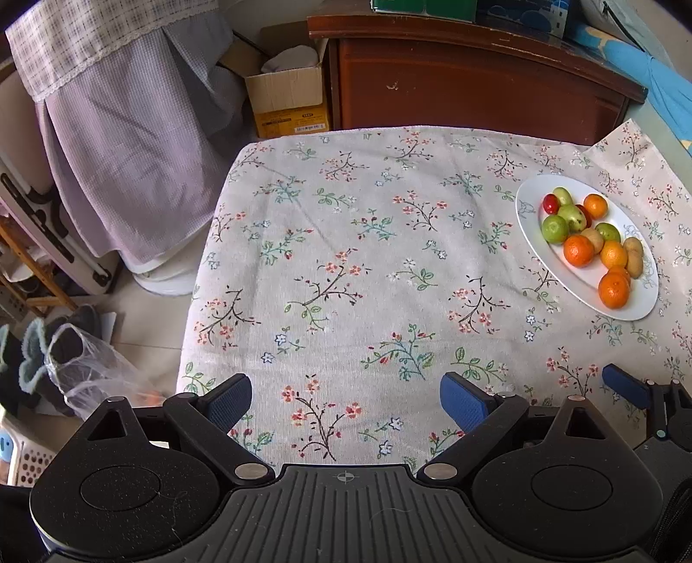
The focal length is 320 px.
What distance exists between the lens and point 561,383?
20.7 centimetres

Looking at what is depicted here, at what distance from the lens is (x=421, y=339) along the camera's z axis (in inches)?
9.18

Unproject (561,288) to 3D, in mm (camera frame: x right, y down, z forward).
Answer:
(201, -10, 256)

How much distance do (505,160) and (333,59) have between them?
0.808 ft

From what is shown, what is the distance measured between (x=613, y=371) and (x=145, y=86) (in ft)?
2.091

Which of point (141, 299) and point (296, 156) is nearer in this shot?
point (296, 156)

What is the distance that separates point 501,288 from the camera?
0.254 meters

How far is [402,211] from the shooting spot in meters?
0.308

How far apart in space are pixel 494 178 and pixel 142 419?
0.393 metres

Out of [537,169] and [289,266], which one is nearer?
[289,266]

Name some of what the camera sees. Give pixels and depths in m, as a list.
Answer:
- plastic bag [82, 368]: 0.397 m
- white oval plate [530, 216]: 0.286 m
- floral tablecloth [368, 259]: 0.276 m
- cardboard box [287, 100]: 0.450 m
- dark wooden cabinet [467, 78]: 0.311 m

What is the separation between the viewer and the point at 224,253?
0.280 meters

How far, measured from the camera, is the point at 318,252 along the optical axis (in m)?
0.282

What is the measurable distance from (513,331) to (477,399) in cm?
15.6

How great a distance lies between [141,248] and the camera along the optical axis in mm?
488

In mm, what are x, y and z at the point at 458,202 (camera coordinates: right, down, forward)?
(115, -100, 310)

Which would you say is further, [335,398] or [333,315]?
[333,315]

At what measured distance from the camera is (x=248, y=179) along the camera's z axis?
13.33 inches
